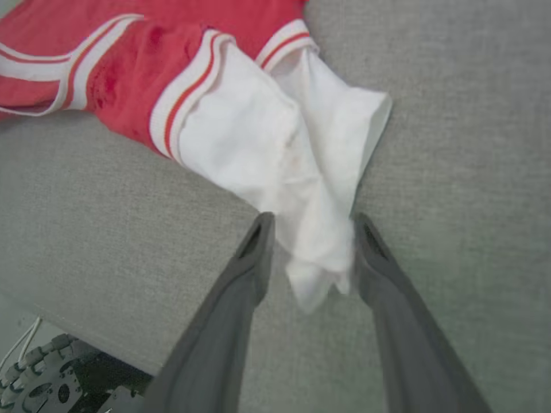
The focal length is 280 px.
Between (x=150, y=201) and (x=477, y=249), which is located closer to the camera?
(x=477, y=249)

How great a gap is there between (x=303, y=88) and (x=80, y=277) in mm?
165

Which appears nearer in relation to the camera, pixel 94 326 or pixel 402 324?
pixel 402 324

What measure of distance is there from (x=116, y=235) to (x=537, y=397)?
0.666 ft

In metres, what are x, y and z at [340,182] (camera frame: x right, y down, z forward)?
(0.027, -0.010, 0.116)

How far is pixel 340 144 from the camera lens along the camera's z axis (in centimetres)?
11.7

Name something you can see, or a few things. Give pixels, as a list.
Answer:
- white cable (24, 350)

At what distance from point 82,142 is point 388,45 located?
0.644 ft

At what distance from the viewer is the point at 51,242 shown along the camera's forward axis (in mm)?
191

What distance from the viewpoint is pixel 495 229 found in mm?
95

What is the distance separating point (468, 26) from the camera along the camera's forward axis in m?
0.114

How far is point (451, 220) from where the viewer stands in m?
0.102

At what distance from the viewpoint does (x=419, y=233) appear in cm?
10.5

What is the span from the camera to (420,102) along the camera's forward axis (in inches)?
4.51

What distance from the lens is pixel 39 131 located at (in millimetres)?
221

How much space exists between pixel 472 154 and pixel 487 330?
66 millimetres

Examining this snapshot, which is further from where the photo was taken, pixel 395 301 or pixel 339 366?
pixel 339 366

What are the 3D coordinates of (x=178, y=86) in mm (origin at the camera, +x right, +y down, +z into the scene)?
(-44, -54, 131)
